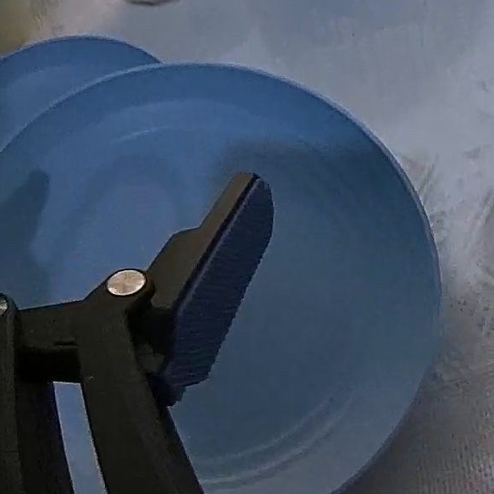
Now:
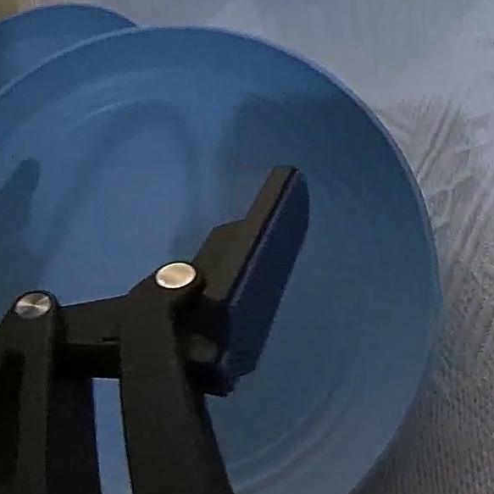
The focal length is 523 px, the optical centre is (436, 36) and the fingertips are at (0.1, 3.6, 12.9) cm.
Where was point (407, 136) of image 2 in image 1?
[408, 164]
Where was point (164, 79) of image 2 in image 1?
[191, 111]
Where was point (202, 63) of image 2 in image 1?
[224, 97]
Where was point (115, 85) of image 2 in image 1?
[144, 116]
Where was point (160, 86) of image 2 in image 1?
[188, 117]
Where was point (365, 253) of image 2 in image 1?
[375, 261]
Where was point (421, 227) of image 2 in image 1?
[424, 239]
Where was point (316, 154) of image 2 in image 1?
[331, 177]
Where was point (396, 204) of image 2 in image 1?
[399, 215]
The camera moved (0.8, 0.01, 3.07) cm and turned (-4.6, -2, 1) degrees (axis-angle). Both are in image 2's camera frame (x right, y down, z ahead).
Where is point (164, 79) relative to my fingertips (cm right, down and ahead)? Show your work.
Match in image 1: (191, 111)
Lens distortion: too large to triangulate
Depth by eye ~ 18.5 cm
Right of the camera ~ -10.6 cm
Down from the camera ~ 1.7 cm
Offset = (right, down, depth) - fingertips = (-10.6, 1.7, 18.5) - (0.1, 3.6, 12.9) = (-10.7, -1.9, 5.6) cm
Between the fingers? no
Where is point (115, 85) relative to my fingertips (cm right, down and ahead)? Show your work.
Match in image 1: (144, 116)
Lens distortion: too large to triangulate
Depth by eye ~ 17.9 cm
Right of the camera ~ -12.7 cm
Down from the camera ~ 1.9 cm
Offset = (right, down, depth) - fingertips = (-12.7, 1.9, 17.9) - (0.1, 3.6, 12.9) = (-12.8, -1.7, 5.0) cm
Between the fingers? no
